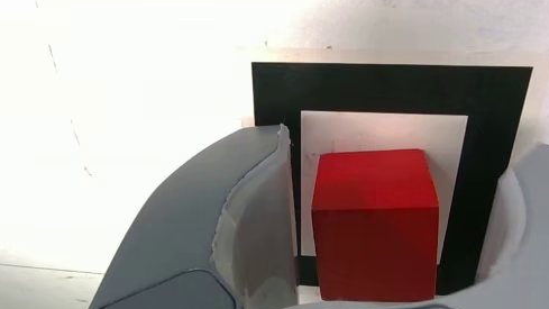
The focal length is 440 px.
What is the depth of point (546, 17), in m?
0.140
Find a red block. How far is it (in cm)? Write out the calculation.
Pixel: (374, 206)
Opposite edges: (313, 225), (437, 225)
Span in pixels = 437 - 313 = 124 px
Physical span ≈ 3.9 cm
Depth = focal length * physical span / span in pixels = 440 * 3.9 / 124 = 13.8 cm
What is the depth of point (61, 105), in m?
0.179
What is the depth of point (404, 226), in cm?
13.9
